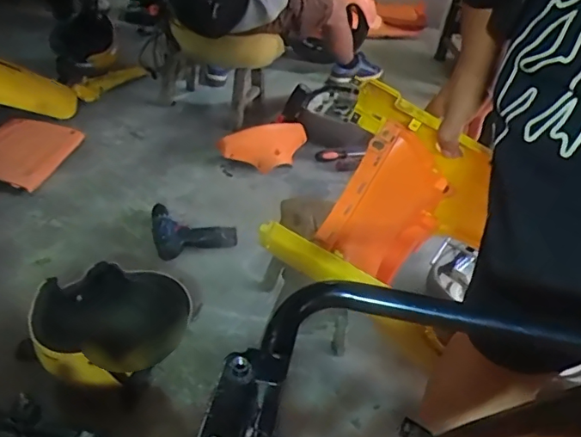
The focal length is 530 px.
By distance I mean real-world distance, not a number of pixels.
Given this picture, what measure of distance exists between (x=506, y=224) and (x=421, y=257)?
68.0 cm

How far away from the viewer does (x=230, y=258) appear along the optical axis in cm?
126.8

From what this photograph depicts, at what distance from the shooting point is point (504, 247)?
0.484 meters

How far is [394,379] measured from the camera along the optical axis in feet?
3.296

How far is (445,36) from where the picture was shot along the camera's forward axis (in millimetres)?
2605

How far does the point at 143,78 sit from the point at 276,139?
31.11 inches

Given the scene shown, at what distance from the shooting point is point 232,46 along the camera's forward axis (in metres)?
1.574

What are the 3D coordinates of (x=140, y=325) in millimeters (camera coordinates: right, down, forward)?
(-287, 205, 1008)

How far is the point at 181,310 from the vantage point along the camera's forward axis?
1.073 meters

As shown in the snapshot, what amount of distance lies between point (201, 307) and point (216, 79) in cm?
130.2

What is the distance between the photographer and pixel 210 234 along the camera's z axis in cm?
127.8

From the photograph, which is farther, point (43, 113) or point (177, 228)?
point (43, 113)

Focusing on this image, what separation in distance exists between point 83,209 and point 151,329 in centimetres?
46.0

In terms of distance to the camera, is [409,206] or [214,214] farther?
[214,214]

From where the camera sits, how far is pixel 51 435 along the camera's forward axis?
61.7 cm

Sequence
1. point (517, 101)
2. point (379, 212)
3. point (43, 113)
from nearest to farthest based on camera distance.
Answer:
1. point (517, 101)
2. point (379, 212)
3. point (43, 113)

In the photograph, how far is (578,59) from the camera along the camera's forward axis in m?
0.409

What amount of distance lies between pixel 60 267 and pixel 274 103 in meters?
1.087

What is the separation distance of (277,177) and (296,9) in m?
0.591

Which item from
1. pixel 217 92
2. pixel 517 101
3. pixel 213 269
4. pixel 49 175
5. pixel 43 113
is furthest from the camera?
pixel 217 92

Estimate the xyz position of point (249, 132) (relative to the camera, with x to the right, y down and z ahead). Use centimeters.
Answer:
(-12.8, -27.2, 165.4)

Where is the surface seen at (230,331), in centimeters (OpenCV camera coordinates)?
(-12.3, 23.3, 108.5)

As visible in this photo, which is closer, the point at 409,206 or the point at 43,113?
the point at 409,206
